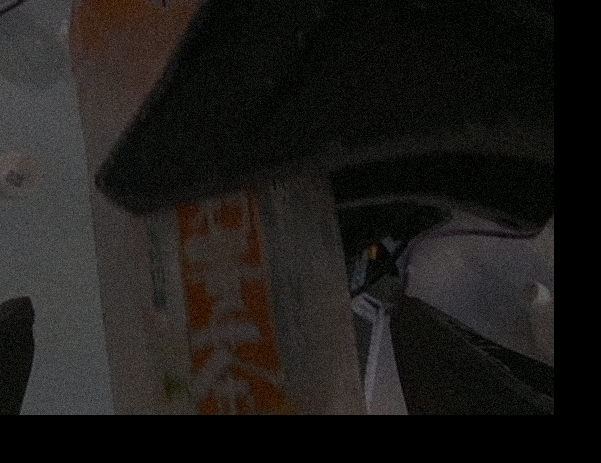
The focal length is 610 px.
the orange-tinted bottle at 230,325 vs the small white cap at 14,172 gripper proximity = orange-tinted bottle
